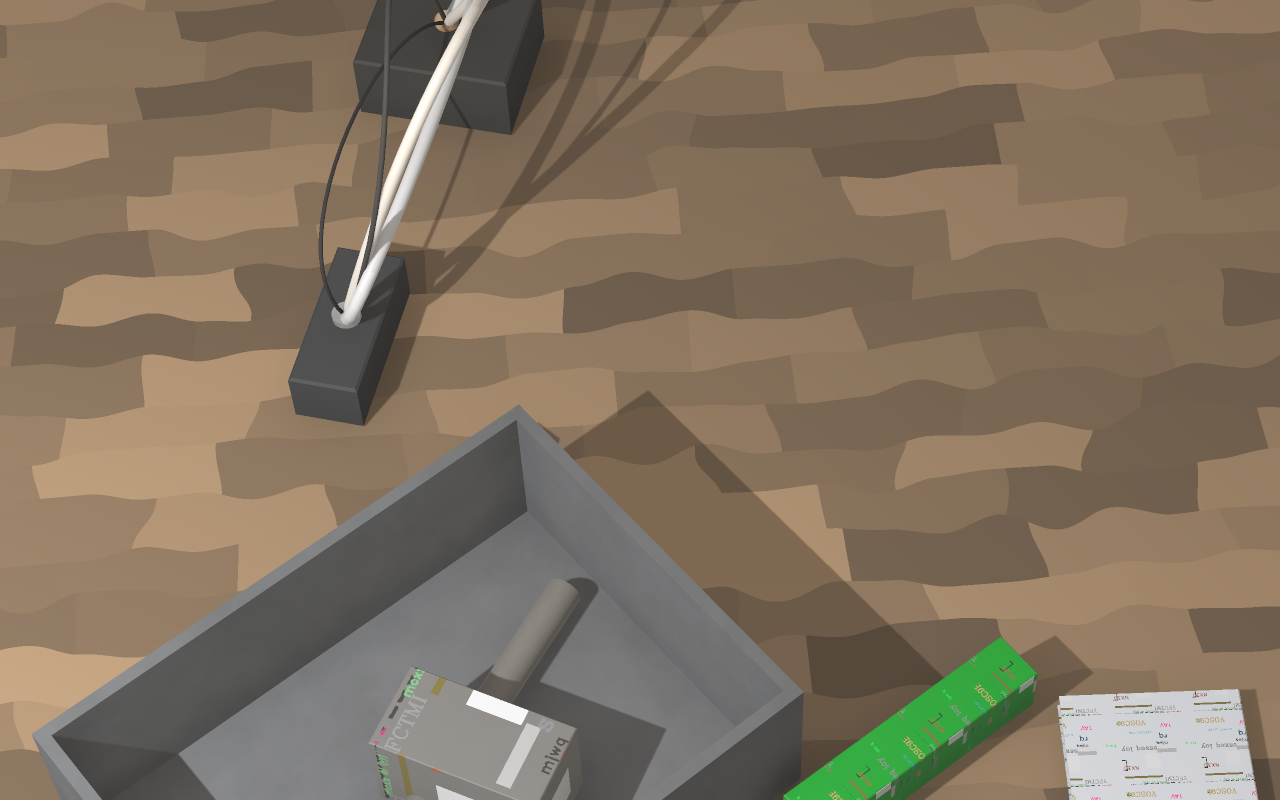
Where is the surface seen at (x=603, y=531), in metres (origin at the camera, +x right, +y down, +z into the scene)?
(-0.025, 0.091, 1.880)

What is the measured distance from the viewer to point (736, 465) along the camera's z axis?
2.01 meters

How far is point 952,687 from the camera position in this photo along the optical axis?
185.0 cm

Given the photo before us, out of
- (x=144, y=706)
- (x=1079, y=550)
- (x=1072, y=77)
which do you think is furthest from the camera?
(x=1072, y=77)

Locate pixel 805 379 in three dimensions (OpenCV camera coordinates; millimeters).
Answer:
(125, -15, 2056)

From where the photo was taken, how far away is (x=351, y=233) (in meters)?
2.15

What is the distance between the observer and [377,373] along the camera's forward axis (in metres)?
2.06

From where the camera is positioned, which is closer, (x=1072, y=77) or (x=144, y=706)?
(x=144, y=706)

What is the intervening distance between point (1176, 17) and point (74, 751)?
3.558 feet

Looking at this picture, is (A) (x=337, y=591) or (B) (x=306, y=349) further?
(B) (x=306, y=349)

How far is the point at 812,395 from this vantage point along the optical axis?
6.717 feet

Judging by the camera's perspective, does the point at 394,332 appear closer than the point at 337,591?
No

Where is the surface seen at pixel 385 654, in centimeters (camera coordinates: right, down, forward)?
(-18.0, 18.0, 192.6)

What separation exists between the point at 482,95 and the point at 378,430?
303 mm

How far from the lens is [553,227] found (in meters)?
2.15

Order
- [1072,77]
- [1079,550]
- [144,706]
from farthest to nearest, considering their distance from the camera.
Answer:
[1072,77] → [1079,550] → [144,706]

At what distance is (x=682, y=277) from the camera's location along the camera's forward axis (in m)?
2.12

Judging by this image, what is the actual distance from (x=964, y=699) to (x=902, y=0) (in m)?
0.69

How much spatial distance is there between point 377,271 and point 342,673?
29.6 cm

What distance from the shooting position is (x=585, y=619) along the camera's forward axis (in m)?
1.94

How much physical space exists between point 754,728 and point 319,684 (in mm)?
340

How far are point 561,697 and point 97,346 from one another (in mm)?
479

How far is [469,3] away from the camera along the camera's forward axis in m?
2.09
